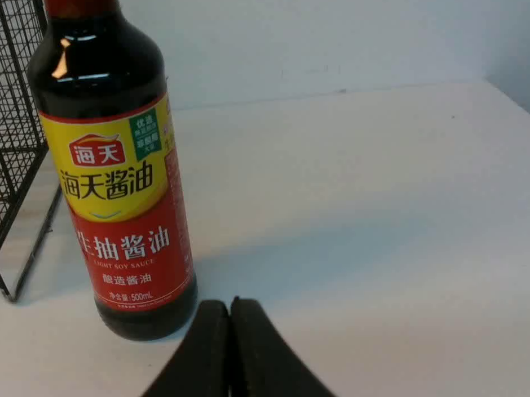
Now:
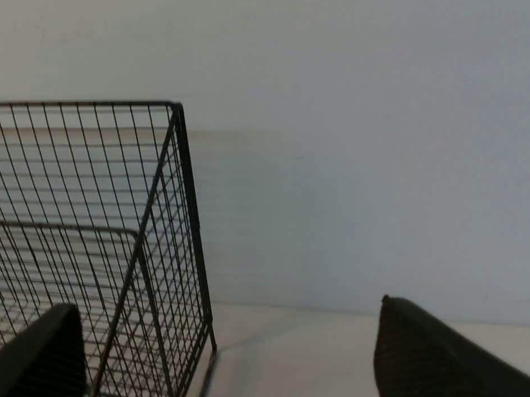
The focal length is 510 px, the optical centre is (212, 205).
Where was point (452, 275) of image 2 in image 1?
[245, 56]
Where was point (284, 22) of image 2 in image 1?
out of view
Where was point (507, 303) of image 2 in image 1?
[288, 76]
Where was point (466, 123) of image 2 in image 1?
out of view
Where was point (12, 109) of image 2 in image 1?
out of view
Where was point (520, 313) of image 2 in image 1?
[299, 83]
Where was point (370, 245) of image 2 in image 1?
[179, 36]
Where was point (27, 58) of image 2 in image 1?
out of view
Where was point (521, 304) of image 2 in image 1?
[298, 74]
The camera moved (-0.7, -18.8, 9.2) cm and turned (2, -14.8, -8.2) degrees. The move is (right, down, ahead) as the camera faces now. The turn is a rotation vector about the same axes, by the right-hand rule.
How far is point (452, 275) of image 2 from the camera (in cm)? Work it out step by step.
Match in image 1: (245, 56)
Lens distortion: small
Without the rotation = (245, 56) rotated by (-2, 14.8, 8.2) degrees = (402, 83)
Shift in y = 83 - 275 = -192 px
Pixels from centre = 83 - 205 = -122 px
Depth = (focal length * move down - pixels from centre * move ahead) / shift = (510 * (-18.8) - (-122) * 9.2) / (-192) = (-9588 - (-1122.4)) / (-192) = -8465.6 / (-192) = 44.1 cm
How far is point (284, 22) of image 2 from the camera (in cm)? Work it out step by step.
Match in image 1: out of view, so can't triangulate
Depth ~ 35.0 cm
